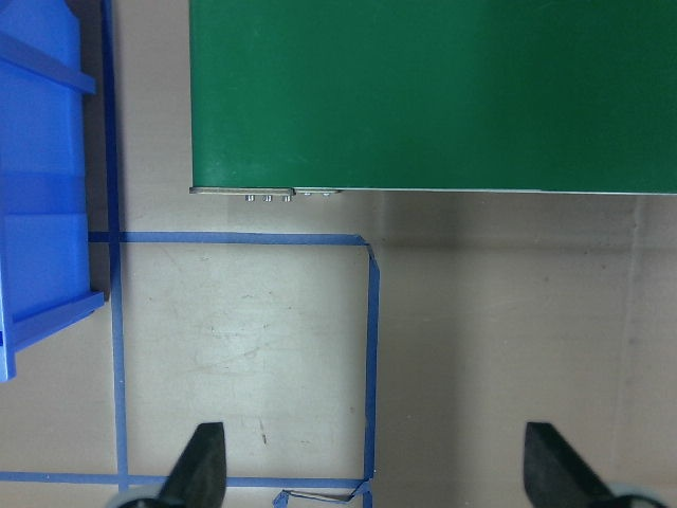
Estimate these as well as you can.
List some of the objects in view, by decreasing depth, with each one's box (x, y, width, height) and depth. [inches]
1. blue plastic bin: [0, 0, 104, 381]; 14.9 in
2. green board: [190, 0, 487, 193]; 14.5 in

